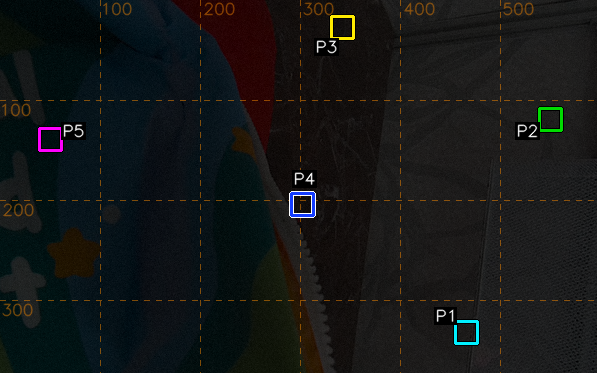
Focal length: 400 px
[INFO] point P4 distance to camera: 518 mm
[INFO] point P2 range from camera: 736 mm
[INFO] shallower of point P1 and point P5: Point P5
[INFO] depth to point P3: 605 mm
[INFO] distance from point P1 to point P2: 379 mm
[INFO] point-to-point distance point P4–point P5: 348 mm
